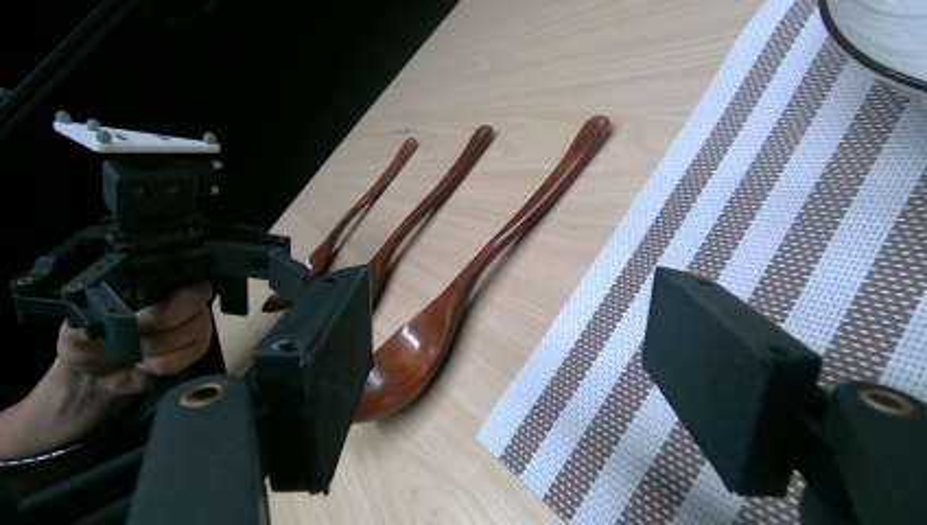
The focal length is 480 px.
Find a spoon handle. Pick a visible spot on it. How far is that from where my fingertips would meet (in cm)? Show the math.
Where the fingertips would meet: pixel (500, 290), depth ≈ 11.2 cm
Spoon handle: pixel (597, 127), depth ≈ 22.6 cm
Forward = object depth - fingertip depth = 22.6 - 11.2 = 11.4 cm
Right of the fingertips ≈ 5.5 cm
Down from the fingertips ≈ -7.0 cm
Total distance = √(forward² + right² + down²) = √(11.4² + 5.5² + (-7.0)²) = 14.5 cm
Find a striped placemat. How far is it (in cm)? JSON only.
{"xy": [781, 206], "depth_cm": 14.6}
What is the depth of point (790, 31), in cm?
18.7
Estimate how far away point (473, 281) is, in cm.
21.5
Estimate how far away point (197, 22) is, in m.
0.99
